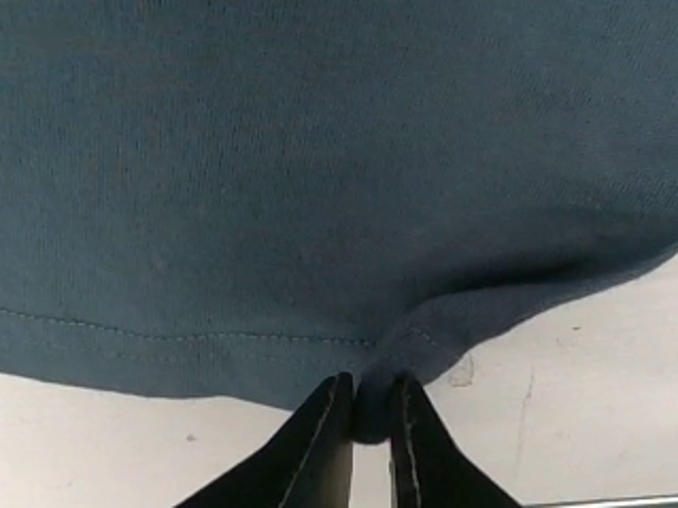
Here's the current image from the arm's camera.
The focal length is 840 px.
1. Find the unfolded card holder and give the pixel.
I can't find the unfolded card holder in this picture.
2. Where in the image do you see the cloth, and how far from the camera (in meters)?
[258, 60], 0.127m
